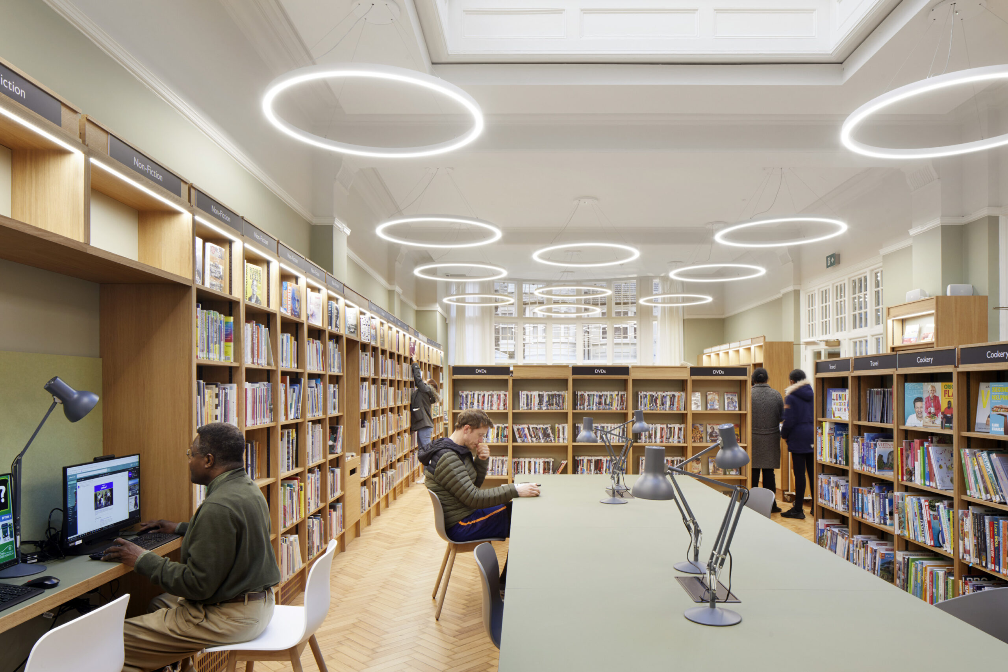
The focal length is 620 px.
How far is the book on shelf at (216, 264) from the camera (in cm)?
330.1
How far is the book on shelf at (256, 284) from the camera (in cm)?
381.6
